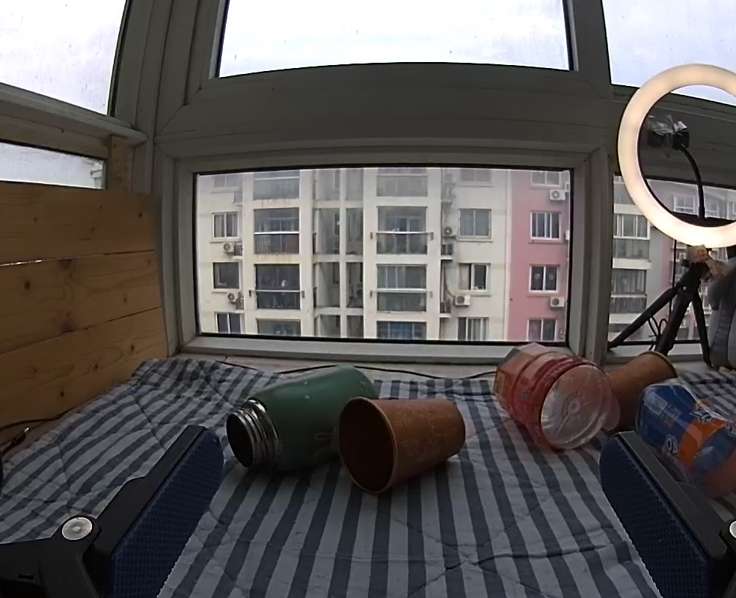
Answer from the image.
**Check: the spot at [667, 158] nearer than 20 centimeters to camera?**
no

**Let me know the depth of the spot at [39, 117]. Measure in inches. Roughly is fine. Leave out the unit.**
17

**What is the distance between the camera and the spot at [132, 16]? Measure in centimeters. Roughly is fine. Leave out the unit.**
61

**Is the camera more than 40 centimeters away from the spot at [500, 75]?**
yes

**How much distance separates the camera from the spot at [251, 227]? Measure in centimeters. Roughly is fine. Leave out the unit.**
75

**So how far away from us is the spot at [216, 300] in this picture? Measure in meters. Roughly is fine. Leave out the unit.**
0.78

